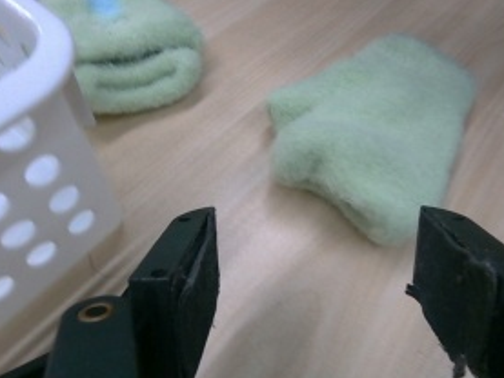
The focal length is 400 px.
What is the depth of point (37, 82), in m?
0.08
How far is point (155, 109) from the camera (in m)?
0.18
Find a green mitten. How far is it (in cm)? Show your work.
Position in the image: (368, 120)
Endpoints: (303, 81), (449, 173)
Size in pixels = √((449 - 303)² + (173 - 81)²) = 173 px
True size ≈ 7.4 cm
Depth = focal length × true size / size in pixels = 400 × 7.4 / 173 = 17.1 cm
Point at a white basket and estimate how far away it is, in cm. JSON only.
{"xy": [10, 211], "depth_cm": 10.0}
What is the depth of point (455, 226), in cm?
8.9
